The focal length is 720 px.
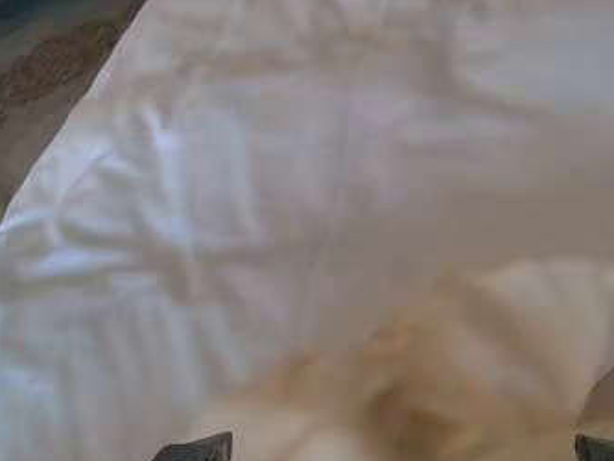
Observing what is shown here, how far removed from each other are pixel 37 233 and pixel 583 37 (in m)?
0.549

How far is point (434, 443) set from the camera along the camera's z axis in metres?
0.367

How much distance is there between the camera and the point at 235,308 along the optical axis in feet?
1.784

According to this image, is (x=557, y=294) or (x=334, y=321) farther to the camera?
(x=334, y=321)

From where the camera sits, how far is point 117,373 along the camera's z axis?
548mm

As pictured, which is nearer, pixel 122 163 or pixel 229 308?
pixel 229 308

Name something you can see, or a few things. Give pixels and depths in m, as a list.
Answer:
- clothes (436,386): 0.382 m

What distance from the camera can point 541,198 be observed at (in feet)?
1.672

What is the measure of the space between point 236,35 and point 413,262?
470mm

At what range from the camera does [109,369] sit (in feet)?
1.818

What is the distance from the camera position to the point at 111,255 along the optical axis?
2.191 ft

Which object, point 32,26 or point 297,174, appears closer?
point 297,174

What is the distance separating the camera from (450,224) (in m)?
0.528

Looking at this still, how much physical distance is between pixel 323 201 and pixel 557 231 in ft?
0.657

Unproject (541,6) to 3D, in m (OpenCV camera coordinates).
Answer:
(0.218, -0.208, 0.669)

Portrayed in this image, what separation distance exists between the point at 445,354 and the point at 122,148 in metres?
0.495

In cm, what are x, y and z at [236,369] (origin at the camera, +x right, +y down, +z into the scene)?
(-4.8, 9.8, 50.4)

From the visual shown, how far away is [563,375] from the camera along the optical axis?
361 mm
